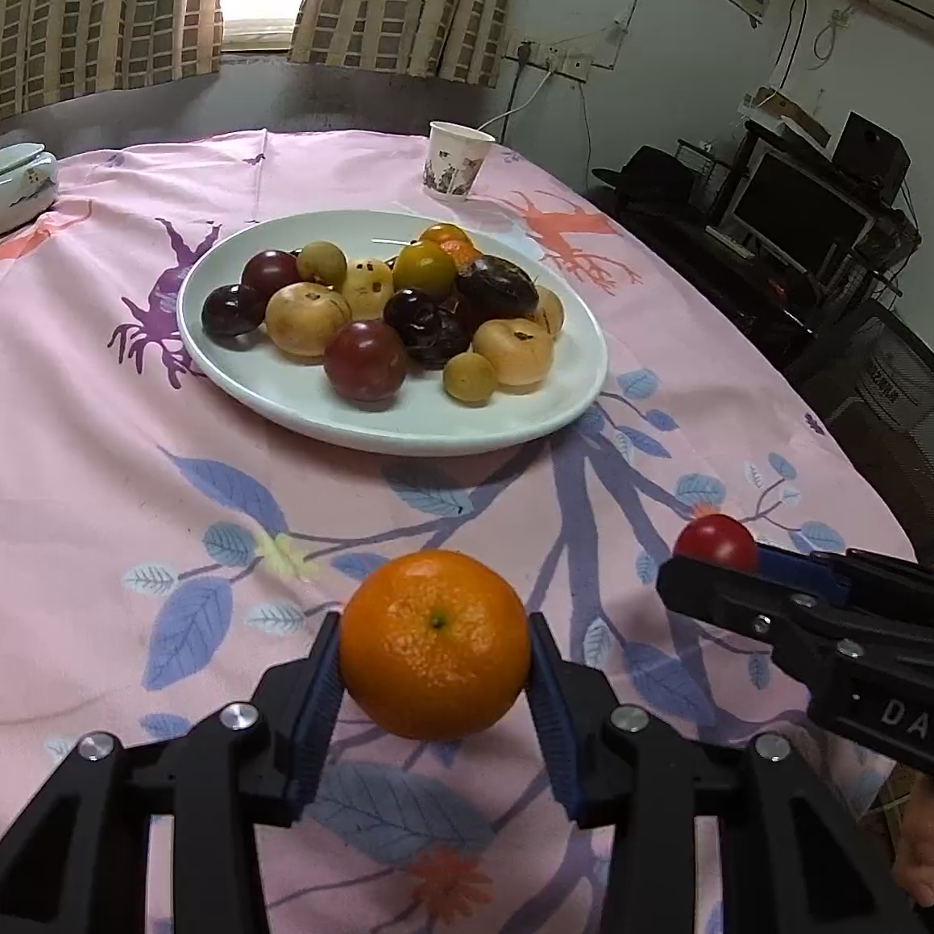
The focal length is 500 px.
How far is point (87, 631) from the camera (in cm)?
15.1
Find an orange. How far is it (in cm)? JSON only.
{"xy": [434, 645], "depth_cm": 9.7}
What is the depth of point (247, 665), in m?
0.161
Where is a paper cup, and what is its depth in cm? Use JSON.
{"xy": [457, 151], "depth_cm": 42.3}
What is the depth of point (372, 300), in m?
0.270
